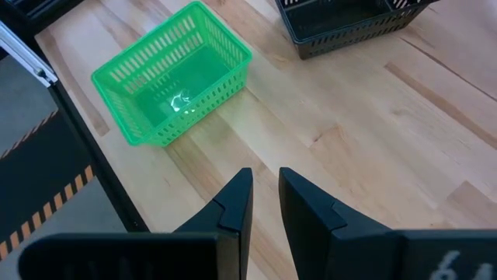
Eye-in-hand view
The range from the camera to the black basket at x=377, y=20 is 26.4 centimetres.
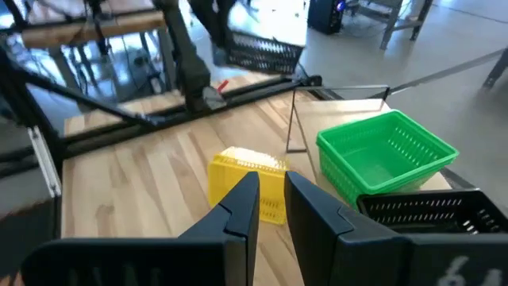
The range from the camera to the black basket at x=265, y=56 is 45.2 centimetres.
